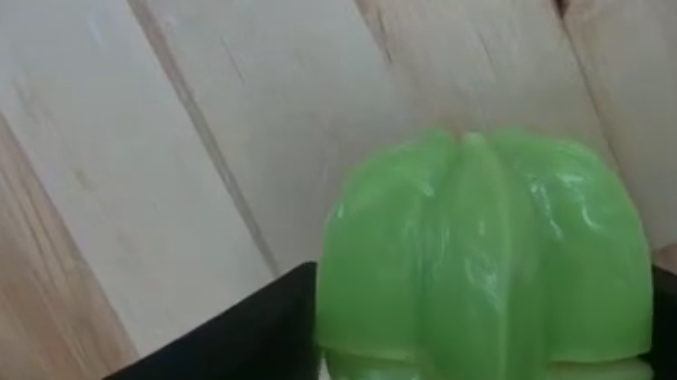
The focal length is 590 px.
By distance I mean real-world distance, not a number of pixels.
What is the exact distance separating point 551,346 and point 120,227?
0.103 metres

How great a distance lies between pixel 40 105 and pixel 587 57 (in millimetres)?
120

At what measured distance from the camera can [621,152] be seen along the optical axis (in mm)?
102

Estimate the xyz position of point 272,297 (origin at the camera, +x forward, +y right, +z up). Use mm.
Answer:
(91, -10, -16)

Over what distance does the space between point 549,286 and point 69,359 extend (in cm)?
12.9

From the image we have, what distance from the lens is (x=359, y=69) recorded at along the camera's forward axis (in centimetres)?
11.5

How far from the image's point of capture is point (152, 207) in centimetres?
13.9

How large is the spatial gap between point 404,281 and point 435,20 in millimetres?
50

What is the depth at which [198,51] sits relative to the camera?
0.126m

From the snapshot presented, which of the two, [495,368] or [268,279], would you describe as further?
[268,279]

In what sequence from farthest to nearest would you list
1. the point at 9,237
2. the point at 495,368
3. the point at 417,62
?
1. the point at 9,237
2. the point at 417,62
3. the point at 495,368

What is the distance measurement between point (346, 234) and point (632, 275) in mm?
43

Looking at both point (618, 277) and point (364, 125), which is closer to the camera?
point (618, 277)

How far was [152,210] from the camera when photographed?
14.0 cm

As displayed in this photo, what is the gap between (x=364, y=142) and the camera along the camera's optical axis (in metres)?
0.118

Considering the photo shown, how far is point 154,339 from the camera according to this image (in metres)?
0.149

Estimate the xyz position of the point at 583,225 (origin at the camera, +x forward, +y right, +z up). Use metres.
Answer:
(0.082, 0.036, -0.005)

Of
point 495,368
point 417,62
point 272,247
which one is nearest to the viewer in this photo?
point 495,368

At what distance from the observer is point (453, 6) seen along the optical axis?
10.6cm

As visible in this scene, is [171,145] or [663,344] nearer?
[663,344]

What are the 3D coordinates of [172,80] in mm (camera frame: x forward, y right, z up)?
(130, -35, 23)

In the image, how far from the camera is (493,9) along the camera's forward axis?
0.104m

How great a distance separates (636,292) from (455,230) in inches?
1.11
